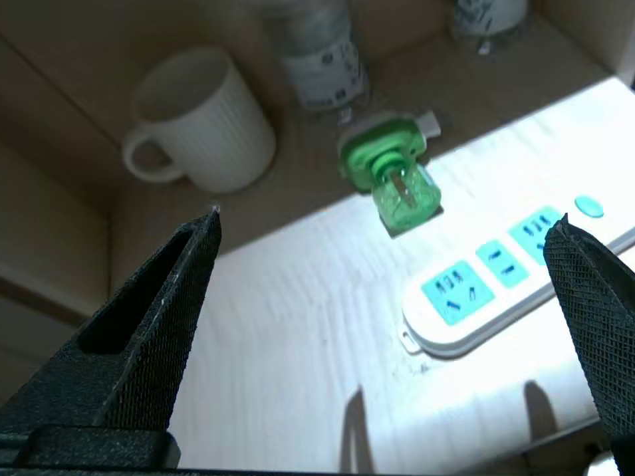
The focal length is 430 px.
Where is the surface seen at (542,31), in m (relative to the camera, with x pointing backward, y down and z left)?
(-0.377, -0.187, -0.203)

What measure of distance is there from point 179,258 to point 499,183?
27.8 centimetres

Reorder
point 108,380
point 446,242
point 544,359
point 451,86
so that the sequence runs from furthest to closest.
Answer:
1. point 451,86
2. point 446,242
3. point 544,359
4. point 108,380

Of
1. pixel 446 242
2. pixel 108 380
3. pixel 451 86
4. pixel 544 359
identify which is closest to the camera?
pixel 108 380

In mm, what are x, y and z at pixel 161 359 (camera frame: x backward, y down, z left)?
(-89, 25, 31)

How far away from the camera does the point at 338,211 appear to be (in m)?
0.36

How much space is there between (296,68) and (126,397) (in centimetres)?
32.3

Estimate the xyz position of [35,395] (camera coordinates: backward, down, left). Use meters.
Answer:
(-0.071, 0.025, 0.045)

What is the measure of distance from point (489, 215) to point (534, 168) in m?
0.05

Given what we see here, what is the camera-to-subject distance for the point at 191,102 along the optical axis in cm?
37.7

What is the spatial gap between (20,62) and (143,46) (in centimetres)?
8.8

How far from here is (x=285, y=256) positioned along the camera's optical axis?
354 millimetres

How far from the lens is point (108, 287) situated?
400 millimetres

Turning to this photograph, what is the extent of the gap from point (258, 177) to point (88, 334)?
0.33m

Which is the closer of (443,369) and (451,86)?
(443,369)

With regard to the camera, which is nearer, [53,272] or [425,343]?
[425,343]

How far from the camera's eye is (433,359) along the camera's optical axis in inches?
10.57

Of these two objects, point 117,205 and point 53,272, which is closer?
point 53,272

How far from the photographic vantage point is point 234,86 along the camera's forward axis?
0.36 meters

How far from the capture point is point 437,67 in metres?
0.41

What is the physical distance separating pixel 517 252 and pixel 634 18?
7.58 inches

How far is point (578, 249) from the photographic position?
0.10 metres

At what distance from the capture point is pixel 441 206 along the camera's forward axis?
32.6 centimetres
